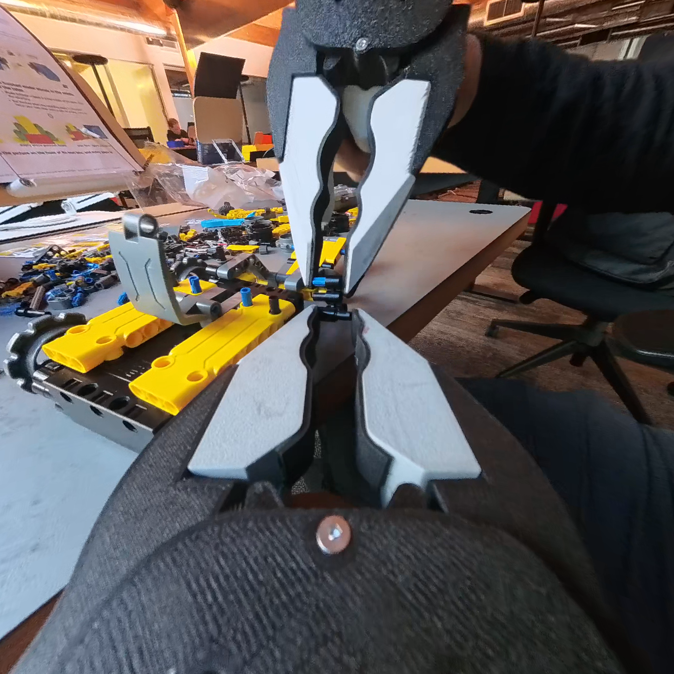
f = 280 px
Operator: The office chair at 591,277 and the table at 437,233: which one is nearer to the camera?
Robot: table
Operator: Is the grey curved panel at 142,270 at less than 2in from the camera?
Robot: No
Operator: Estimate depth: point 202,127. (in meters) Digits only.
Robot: 1.726
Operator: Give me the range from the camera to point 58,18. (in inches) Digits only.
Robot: 167.6
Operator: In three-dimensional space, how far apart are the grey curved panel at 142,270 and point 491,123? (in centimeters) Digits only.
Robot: 25.7
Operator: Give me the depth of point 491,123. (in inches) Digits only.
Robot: 8.4
